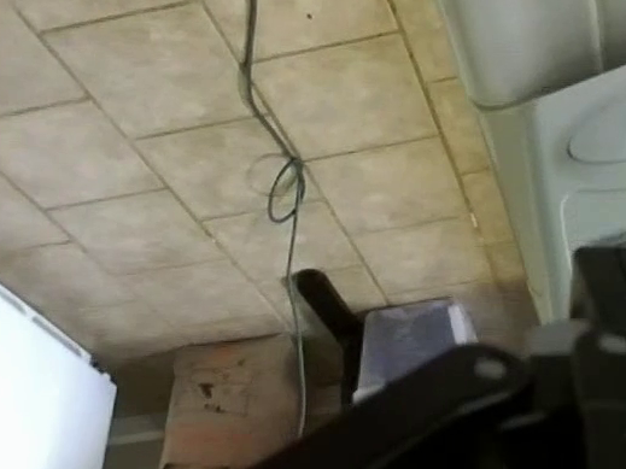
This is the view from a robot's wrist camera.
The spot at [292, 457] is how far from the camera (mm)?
Around 103 mm
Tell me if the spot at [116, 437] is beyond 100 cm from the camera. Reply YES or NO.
YES
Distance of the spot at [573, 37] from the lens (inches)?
Around 12 in
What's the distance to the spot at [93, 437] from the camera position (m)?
Around 2.73 m
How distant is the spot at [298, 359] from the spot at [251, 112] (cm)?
Around 99 cm
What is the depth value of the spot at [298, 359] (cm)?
Around 259 cm
